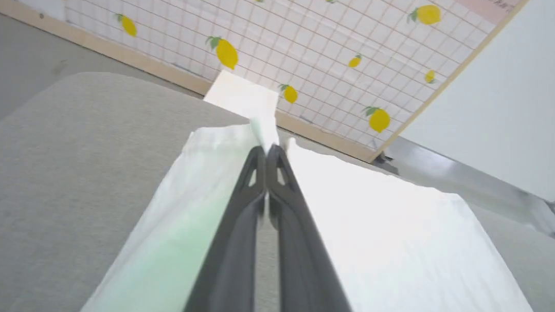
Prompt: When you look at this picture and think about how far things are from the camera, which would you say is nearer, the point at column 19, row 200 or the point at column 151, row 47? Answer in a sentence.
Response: From the camera's viewpoint, the closer of the point at column 19, row 200 and the point at column 151, row 47 is the point at column 19, row 200.

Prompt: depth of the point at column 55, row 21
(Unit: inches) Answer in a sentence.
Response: The camera sees the point at column 55, row 21 at a depth of 31 inches.

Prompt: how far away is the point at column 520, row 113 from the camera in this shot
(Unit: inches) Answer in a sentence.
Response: In camera coordinates, the point at column 520, row 113 has a depth of 43 inches.

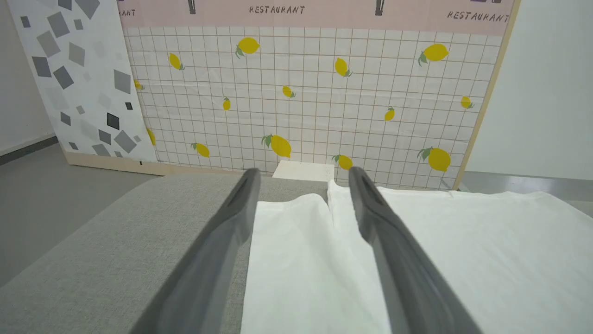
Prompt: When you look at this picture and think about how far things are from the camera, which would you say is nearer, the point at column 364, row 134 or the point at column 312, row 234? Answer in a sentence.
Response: From the camera's viewpoint, the closer of the point at column 364, row 134 and the point at column 312, row 234 is the point at column 312, row 234.

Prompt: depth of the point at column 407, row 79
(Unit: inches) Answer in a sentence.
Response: The camera sees the point at column 407, row 79 at a depth of 29 inches.

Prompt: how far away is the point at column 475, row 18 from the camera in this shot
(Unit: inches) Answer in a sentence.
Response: In camera coordinates, the point at column 475, row 18 has a depth of 25 inches.

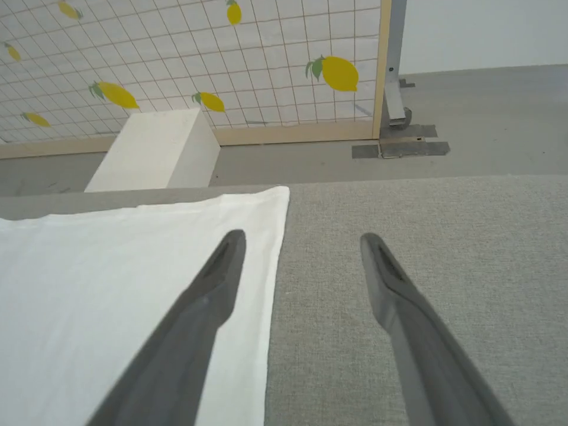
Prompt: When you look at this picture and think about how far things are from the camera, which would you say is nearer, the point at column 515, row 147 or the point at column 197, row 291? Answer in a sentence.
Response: From the camera's viewpoint, the closer of the point at column 515, row 147 and the point at column 197, row 291 is the point at column 197, row 291.

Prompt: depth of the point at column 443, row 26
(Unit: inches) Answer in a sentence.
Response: The camera sees the point at column 443, row 26 at a depth of 28 inches.

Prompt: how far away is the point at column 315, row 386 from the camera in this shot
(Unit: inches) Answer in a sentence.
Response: In camera coordinates, the point at column 315, row 386 has a depth of 7 inches.

